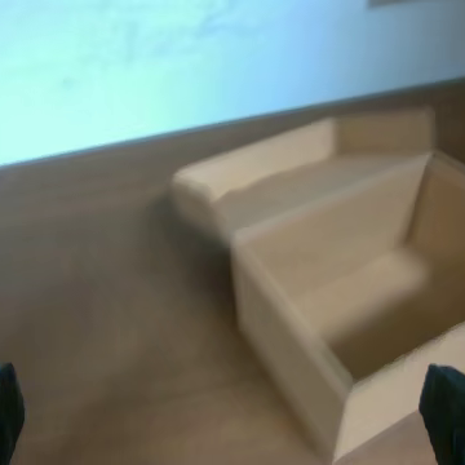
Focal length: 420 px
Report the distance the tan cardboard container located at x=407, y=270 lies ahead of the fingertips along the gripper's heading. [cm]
The tan cardboard container located at x=407, y=270 is 27.1 cm ahead.
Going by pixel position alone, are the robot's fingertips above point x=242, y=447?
Yes.
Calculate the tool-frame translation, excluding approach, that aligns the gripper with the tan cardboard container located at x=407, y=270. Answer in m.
The sideways and vertical offset from the gripper's axis to the tan cardboard container located at x=407, y=270 is 0.169 m to the right and 0.126 m down.
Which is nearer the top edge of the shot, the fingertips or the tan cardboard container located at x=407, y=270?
The tan cardboard container located at x=407, y=270 is closer to the top edge than the fingertips.
